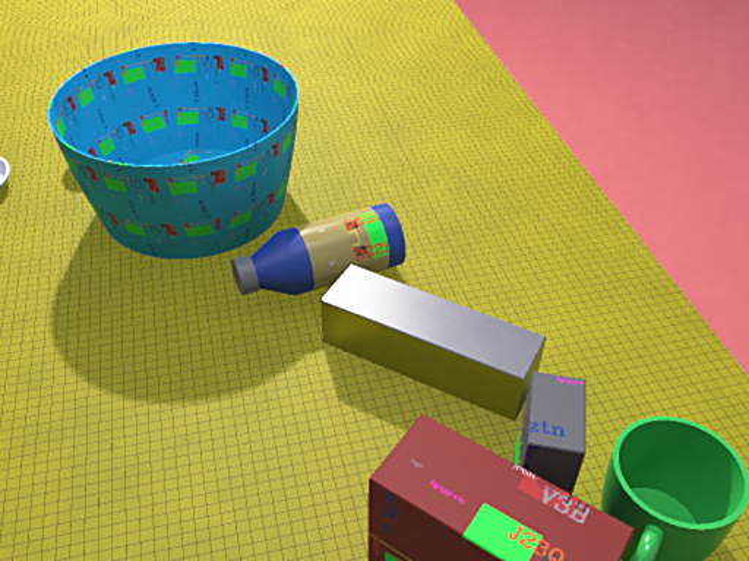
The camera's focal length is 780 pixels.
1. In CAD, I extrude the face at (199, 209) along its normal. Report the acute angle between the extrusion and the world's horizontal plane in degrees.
10
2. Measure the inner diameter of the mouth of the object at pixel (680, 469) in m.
0.07
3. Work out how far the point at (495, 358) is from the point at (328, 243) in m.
0.17
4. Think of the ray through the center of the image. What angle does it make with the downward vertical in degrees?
47
